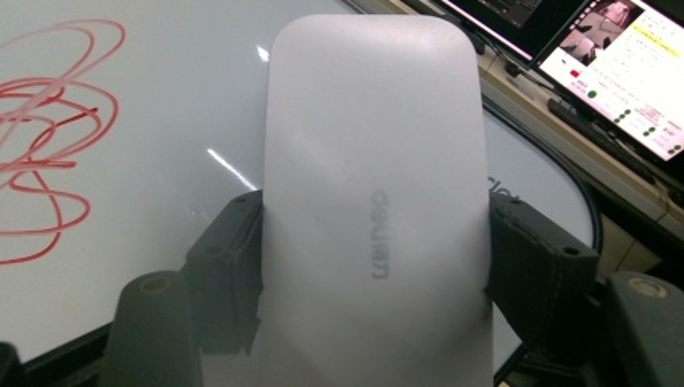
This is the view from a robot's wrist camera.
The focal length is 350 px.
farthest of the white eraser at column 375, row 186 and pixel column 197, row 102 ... pixel column 197, row 102
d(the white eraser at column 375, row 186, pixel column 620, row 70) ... 1607 millimetres
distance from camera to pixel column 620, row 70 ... 1264 millimetres
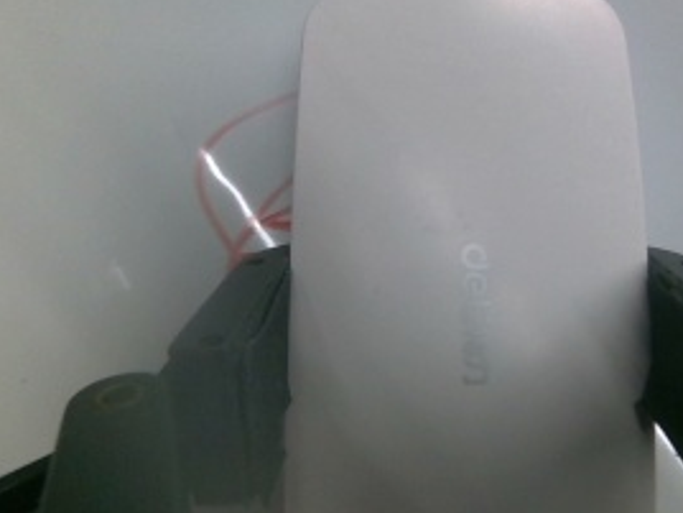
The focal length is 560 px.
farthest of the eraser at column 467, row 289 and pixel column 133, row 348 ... pixel column 133, row 348
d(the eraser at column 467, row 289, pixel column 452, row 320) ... 5 millimetres
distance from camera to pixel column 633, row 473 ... 81 millimetres
